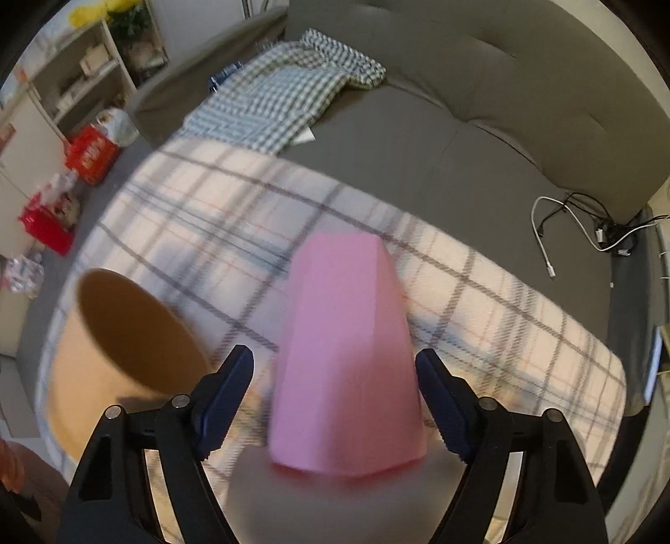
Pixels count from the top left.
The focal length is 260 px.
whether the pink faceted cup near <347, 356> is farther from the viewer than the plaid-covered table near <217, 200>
No
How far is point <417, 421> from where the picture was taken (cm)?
The camera is 8.5cm from point <417, 421>.
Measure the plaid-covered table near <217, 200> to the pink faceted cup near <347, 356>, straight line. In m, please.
Looks like 0.150m.
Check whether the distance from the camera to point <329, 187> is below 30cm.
Yes
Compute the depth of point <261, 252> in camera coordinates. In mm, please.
I'd say 159mm.
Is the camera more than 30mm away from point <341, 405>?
Yes
